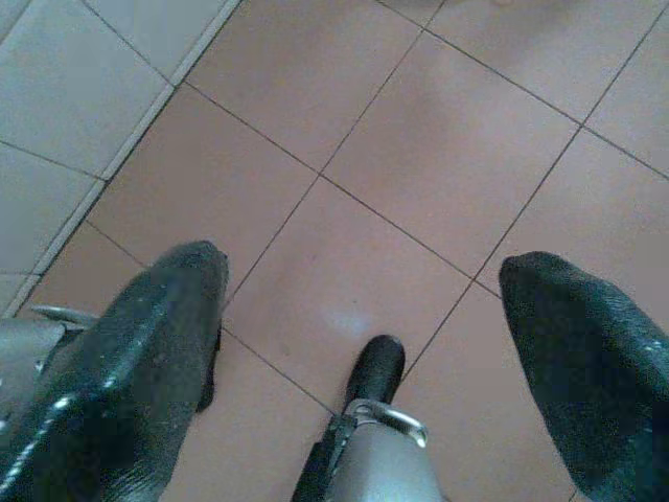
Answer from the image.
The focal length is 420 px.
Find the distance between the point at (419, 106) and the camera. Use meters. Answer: 0.707 m.
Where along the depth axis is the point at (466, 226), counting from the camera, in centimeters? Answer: 68.2 cm.
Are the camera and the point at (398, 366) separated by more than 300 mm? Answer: Yes.
